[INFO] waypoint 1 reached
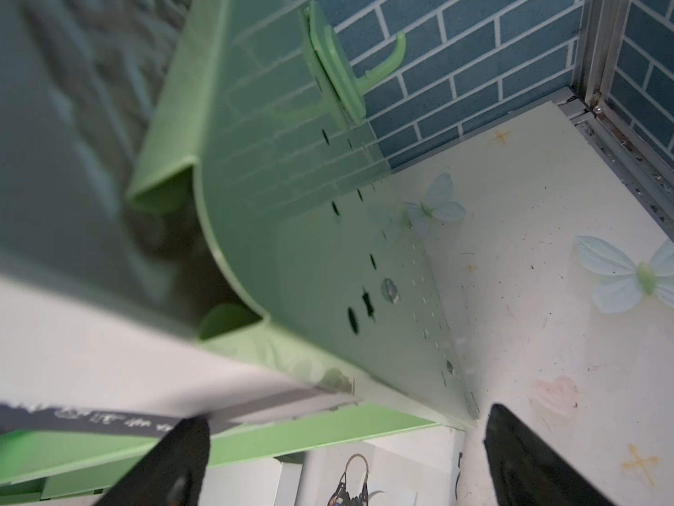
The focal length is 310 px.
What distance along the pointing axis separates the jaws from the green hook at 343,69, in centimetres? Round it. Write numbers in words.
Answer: Ten centimetres
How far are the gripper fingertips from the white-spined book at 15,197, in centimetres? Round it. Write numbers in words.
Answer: Nine centimetres
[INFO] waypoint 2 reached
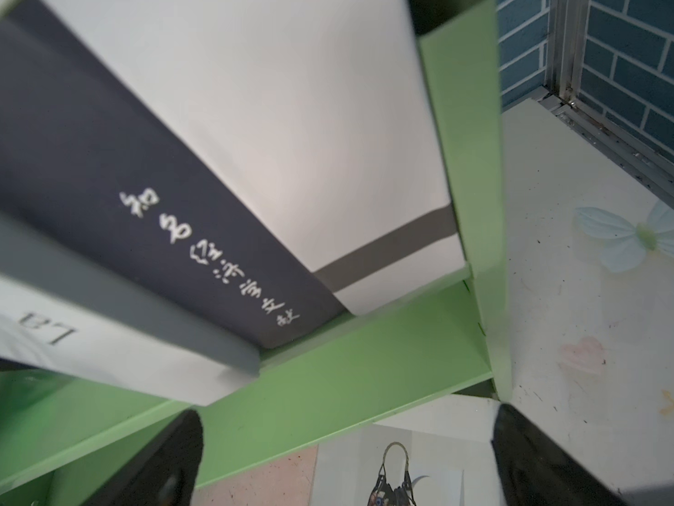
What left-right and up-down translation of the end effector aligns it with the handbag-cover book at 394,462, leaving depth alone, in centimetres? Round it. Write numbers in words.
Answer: Five centimetres to the right / twenty-one centimetres down
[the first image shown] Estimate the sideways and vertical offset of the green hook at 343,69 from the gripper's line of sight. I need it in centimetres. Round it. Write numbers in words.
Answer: Zero centimetres to the right / nine centimetres up
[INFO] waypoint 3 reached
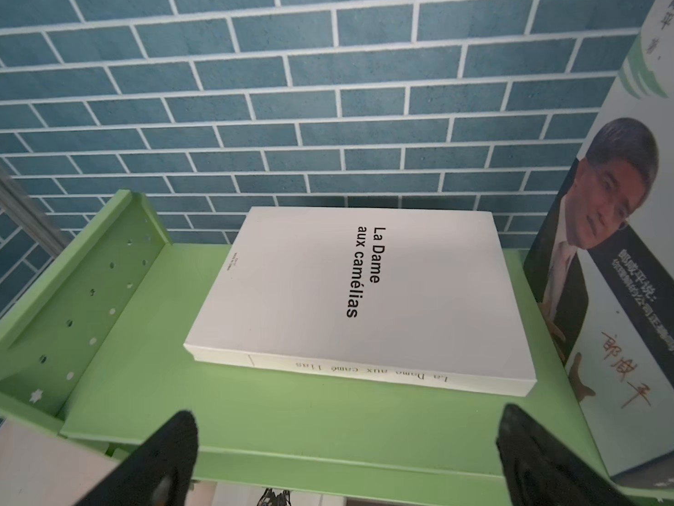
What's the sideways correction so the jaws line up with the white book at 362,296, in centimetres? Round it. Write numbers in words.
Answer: Two centimetres to the right
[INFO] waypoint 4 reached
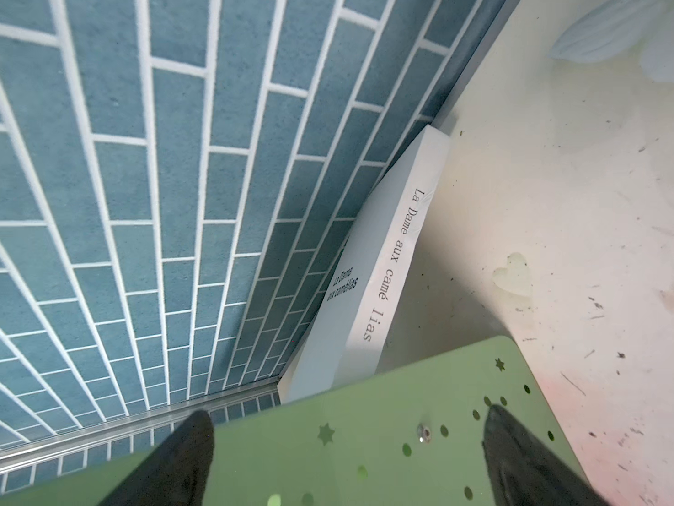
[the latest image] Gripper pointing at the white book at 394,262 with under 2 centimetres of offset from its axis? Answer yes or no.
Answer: No
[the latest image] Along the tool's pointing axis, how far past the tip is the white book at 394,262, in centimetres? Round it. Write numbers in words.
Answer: Fourteen centimetres
